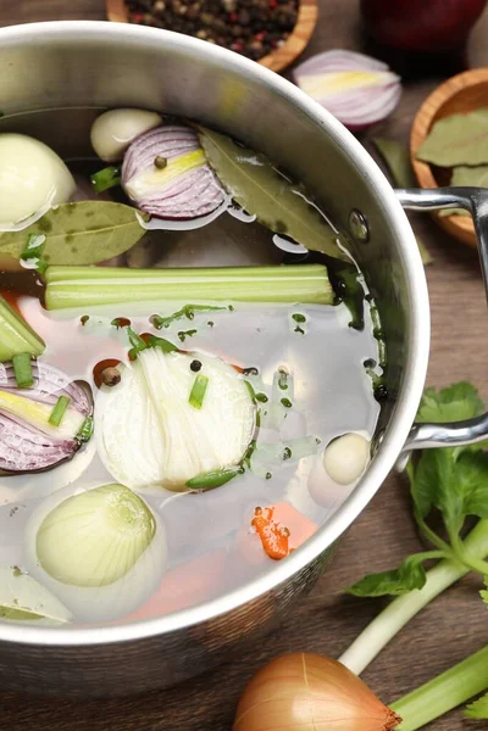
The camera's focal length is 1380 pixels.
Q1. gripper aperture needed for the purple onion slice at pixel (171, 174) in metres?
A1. 0.043

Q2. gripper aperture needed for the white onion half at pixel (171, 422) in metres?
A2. 0.060

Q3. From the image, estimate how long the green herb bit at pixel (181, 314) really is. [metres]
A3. 0.029

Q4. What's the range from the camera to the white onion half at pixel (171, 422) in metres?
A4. 0.517

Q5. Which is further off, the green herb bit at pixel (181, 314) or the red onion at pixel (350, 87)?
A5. red onion

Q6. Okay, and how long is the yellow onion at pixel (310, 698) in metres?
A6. 0.061

